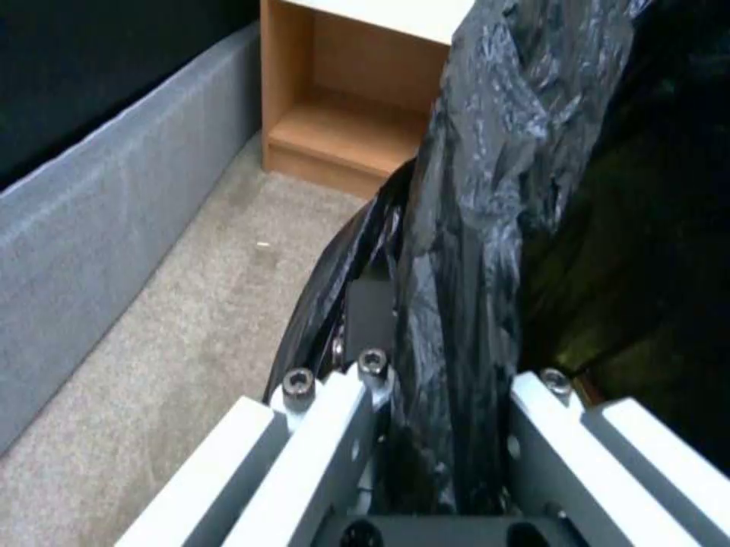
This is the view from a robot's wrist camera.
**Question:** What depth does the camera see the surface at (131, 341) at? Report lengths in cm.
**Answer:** 50.9 cm

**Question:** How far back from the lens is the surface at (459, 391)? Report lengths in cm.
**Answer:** 8.7 cm

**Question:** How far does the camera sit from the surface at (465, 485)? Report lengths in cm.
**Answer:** 8.6 cm

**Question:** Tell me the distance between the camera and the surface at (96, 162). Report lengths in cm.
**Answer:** 44.7 cm

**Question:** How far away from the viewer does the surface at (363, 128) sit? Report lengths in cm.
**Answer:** 89.4 cm

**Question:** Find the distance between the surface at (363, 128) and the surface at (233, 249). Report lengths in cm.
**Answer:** 40.2 cm

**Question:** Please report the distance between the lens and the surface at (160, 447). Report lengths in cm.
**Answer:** 43.0 cm

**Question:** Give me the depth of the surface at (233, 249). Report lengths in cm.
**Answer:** 66.2 cm

